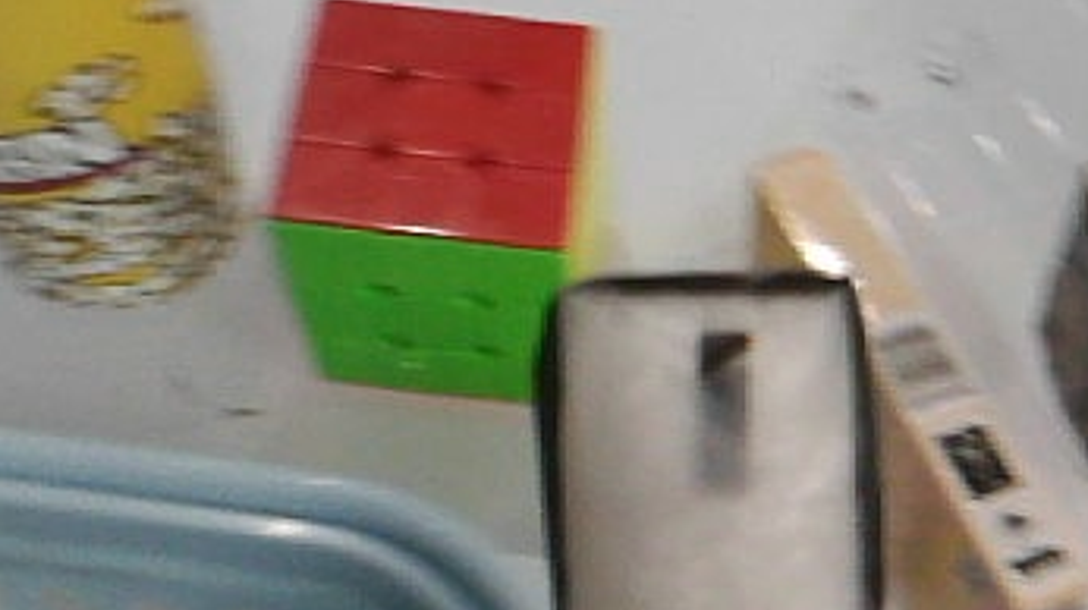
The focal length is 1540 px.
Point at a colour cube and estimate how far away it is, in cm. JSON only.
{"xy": [432, 227], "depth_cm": 43.7}
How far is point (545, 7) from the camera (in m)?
0.611
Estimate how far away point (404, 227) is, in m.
0.437
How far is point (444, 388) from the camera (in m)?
0.508
